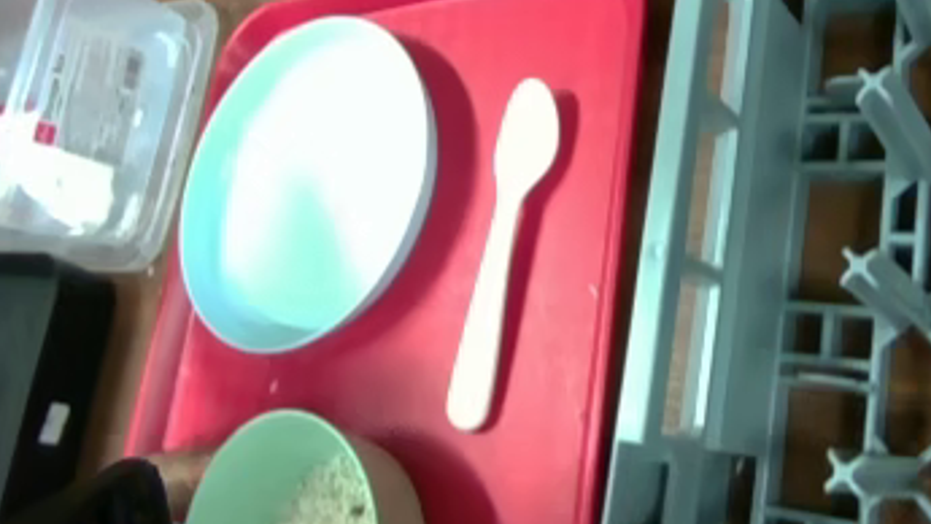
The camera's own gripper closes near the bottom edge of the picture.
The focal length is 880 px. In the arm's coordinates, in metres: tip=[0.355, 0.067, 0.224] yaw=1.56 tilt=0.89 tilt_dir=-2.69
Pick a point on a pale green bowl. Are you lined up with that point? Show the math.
Pale green bowl: at (273, 452)
Going straight down, the gripper lands at: (888, 501)
Gap right in the image ≈ -0.279 m
Gap up in the image ≈ 0.017 m
Image right, in the arm's axes = (cos(yaw), sin(yaw)) = (cos(1.56), sin(1.56)) = (0.011, 1.000)
Image up, in the arm's axes = (-sin(yaw), cos(yaw)) = (-1.000, 0.011)
Move = gap right × image right + gap up × image up = -0.279 × (0.011, 1.000) + 0.017 × (-1.000, 0.011) = (-0.020, -0.279) m
Goal = tip + move = (0.355, 0.067) + (-0.020, -0.279) = (0.335, -0.212) m
Length of the move = √((-0.020)² + (-0.279)²) = 0.280 m
Lined up (within 0.02 m)? 0.280 ≥ 0.02, so no
